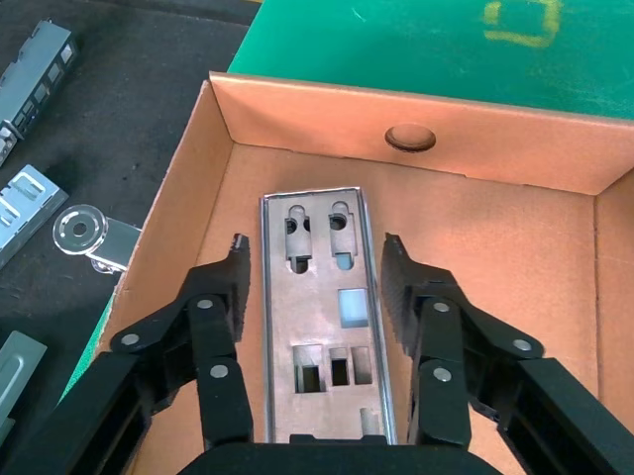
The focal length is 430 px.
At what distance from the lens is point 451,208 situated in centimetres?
21.5

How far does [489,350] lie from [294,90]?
13.0 centimetres

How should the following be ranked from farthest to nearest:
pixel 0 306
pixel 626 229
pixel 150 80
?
1. pixel 150 80
2. pixel 0 306
3. pixel 626 229

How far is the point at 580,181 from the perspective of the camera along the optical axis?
0.207 metres

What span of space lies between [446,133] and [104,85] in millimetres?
318

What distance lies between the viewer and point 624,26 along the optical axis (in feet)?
0.811

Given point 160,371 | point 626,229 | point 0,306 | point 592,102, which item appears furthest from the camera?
point 0,306

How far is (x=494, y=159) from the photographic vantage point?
0.671 ft

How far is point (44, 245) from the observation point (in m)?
0.305

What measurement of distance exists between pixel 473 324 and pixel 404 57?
18.0 cm

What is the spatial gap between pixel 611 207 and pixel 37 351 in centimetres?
32.8

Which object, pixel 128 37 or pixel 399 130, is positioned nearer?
pixel 399 130

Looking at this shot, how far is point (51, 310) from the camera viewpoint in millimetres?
286

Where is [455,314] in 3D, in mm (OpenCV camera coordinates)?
(38, 21, 121)

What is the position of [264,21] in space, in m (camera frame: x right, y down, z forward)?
(-0.033, -0.133, 0.265)

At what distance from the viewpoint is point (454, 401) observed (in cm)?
8.9

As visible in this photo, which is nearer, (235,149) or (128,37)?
(235,149)

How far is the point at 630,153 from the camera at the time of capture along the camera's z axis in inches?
7.16

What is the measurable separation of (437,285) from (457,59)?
0.536 ft

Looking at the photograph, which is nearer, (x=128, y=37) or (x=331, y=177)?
(x=331, y=177)

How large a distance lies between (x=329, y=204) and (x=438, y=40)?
0.126 meters

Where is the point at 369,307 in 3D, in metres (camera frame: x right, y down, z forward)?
(0.022, 0.030, 0.184)

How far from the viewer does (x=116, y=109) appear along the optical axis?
365mm
